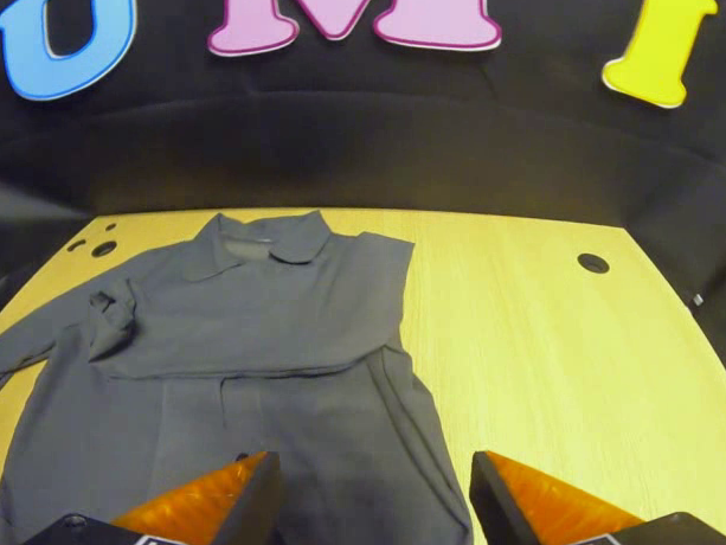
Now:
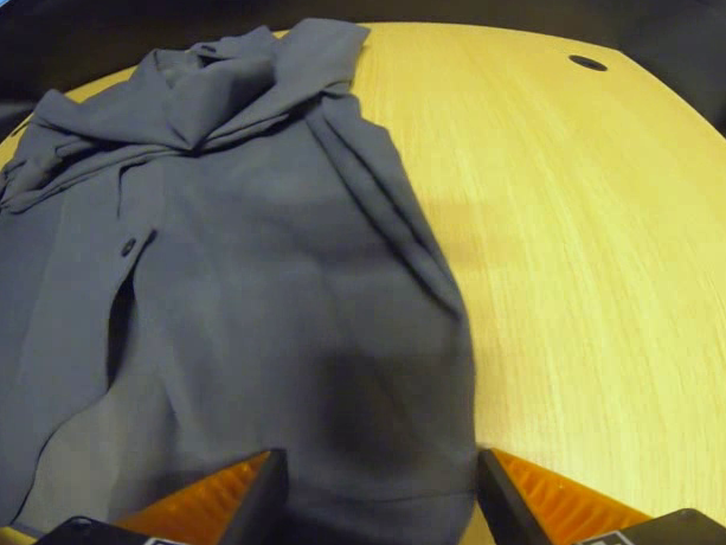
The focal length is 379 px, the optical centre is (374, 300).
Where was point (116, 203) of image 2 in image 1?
[213, 412]
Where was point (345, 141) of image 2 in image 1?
[394, 392]
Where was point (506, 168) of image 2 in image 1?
[506, 412]
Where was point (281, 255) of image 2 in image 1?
[354, 485]
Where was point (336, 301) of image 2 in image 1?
[391, 519]
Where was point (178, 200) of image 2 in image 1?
[269, 425]
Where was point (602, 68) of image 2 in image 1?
[604, 268]
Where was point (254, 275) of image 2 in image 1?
[337, 498]
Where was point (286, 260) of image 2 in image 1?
[357, 489]
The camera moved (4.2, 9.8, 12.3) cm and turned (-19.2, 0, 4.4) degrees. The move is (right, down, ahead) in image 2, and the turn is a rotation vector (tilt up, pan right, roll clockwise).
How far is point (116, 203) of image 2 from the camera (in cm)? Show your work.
In image 1: (213, 412)
Lens distortion: too large to triangulate
Depth by eye ≈ 22.0 cm
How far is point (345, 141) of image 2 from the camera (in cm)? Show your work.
In image 1: (394, 392)
Lens distortion: too large to triangulate
Depth by eye ≈ 23.4 cm
